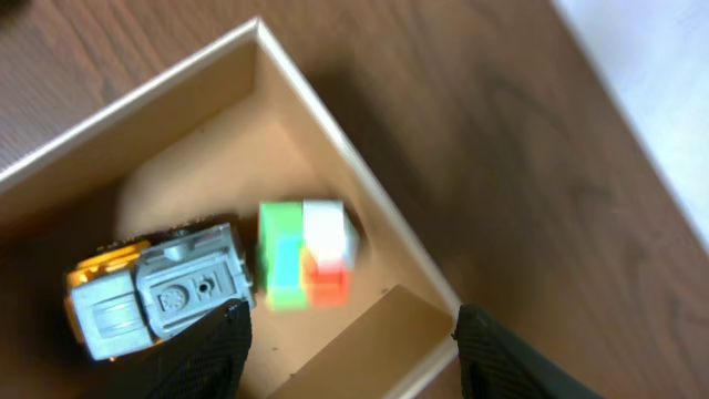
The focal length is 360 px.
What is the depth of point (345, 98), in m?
0.276
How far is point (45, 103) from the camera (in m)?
0.224
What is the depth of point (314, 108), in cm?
16.9
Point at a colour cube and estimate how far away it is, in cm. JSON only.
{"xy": [308, 239], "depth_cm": 21.1}
